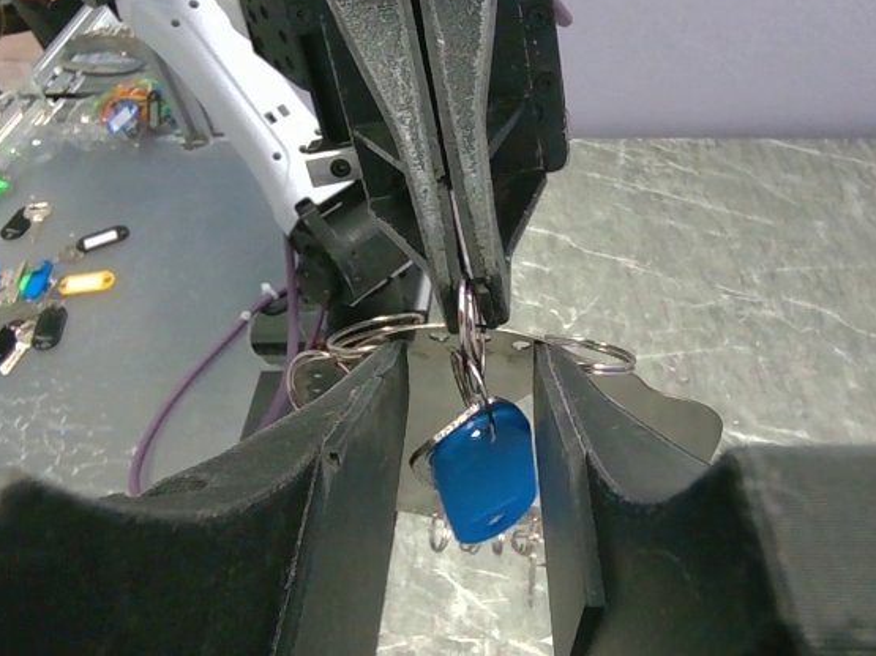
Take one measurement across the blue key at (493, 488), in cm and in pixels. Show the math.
Physical span ~ 2.4 cm
Endpoints: (470, 420), (507, 529)
Span in pixels = sqrt((507 - 470)**2 + (529 - 420)**2) = 115 px
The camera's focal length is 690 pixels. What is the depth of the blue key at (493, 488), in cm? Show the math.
Distance = focal length * physical span / span in pixels = 690 * 2.4 / 115 = 14.4 cm
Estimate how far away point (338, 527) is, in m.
0.086
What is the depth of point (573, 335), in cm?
57.1
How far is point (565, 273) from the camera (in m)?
0.618
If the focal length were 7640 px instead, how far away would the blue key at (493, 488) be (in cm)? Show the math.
Distance = focal length * physical span / span in pixels = 7640 * 2.4 / 115 = 159.4 cm
